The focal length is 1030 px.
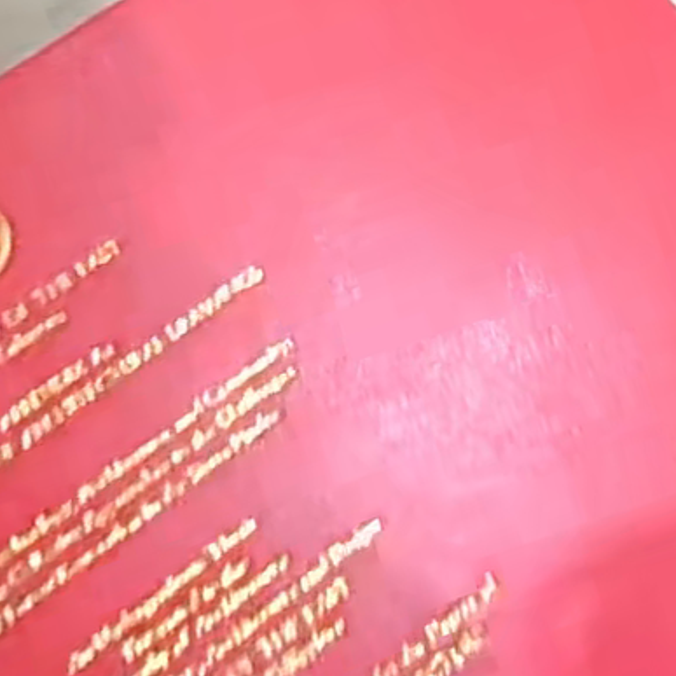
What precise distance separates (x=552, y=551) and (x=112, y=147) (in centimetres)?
16.5

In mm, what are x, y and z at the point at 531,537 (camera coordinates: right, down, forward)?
(51, 51, 271)

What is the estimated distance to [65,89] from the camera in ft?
1.013

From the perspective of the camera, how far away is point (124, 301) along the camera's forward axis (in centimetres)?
30.1

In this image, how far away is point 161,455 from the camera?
11.47 inches

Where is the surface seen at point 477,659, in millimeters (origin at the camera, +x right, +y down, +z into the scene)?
(35, 77, 264)

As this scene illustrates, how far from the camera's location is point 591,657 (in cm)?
26.3

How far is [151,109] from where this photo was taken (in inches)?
12.00

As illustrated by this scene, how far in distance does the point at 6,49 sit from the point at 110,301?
95mm

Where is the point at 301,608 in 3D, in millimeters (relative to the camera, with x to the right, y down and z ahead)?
(-7, 66, 277)

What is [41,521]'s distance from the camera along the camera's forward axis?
29.5 cm

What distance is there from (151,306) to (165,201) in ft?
0.097

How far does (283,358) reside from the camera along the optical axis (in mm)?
288

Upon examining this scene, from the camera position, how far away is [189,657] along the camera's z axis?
11.07 inches

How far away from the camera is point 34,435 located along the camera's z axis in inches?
11.71

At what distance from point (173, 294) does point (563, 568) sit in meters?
0.129
